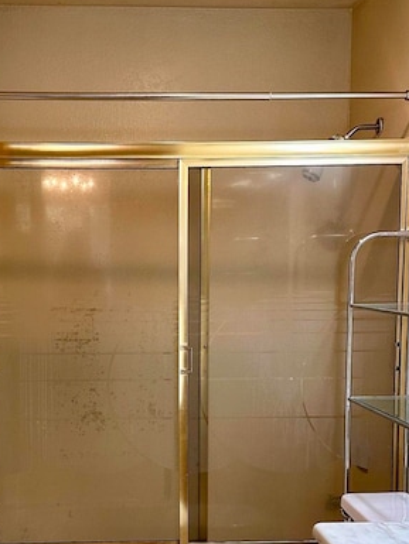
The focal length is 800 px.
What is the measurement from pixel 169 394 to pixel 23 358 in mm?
554

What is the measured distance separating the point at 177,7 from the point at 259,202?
0.89 m

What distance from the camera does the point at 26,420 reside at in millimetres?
2867

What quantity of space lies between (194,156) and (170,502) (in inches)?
49.7

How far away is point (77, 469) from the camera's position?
2907 mm

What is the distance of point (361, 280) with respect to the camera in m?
2.95

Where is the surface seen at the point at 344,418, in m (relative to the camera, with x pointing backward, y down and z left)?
(-2.97, 0.54, -0.51)

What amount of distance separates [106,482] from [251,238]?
1055mm

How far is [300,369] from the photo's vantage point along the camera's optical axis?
3003 mm

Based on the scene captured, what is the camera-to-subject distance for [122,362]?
9.60ft

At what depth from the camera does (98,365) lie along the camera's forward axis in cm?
292

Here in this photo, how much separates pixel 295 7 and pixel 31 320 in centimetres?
162

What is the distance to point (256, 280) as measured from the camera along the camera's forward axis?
118 inches

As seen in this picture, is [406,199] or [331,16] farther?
[331,16]

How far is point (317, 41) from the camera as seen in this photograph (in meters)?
3.37

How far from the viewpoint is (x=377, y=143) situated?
9.11ft

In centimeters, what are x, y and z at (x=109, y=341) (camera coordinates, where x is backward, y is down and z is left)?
(-292, 26, 35)

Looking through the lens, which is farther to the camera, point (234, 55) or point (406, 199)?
point (234, 55)

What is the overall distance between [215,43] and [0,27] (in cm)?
85

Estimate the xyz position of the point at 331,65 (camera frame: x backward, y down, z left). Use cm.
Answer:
(-339, -82, -50)
